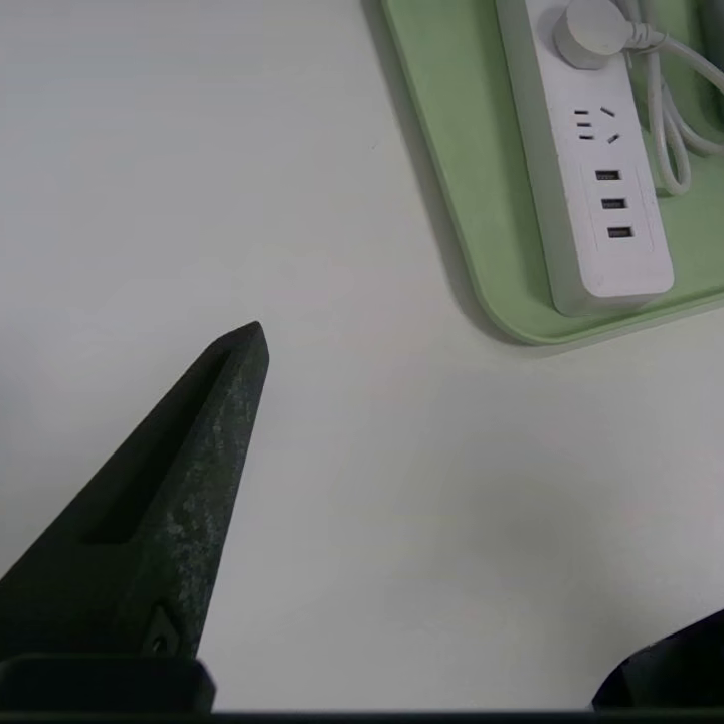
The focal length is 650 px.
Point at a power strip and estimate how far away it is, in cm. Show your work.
Location: (574, 104)
Edges: (527, 161), (641, 138)
Size in the image = sqrt((641 - 527)^2 + (161 - 138)^2) = 116 px
Real size: about 5.5 cm
Distance = focal length * real size / size in the image = 650 * 5.5 / 116 = 30.8 cm
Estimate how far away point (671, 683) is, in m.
0.289
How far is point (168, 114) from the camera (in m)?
0.275
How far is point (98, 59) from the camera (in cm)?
27.1
